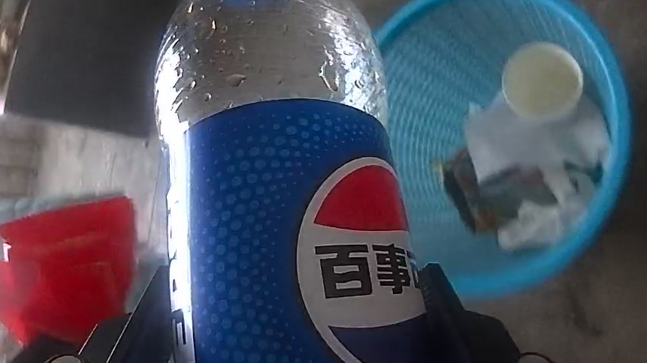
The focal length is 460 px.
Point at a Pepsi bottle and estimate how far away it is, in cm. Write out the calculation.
Pixel: (254, 94)
Opposite edges: (171, 291), (416, 274)
Span in pixels = √((416 - 171)² + (291 - 274)²) = 246 px
Real span ≈ 5.2 cm
Distance = focal length × real span / span in pixels = 460 × 5.2 / 246 = 9.7 cm
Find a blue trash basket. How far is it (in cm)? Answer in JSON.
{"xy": [446, 47], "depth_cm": 42.4}
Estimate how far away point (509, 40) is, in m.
0.405
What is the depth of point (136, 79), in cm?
112.5
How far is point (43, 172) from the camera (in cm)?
203.2
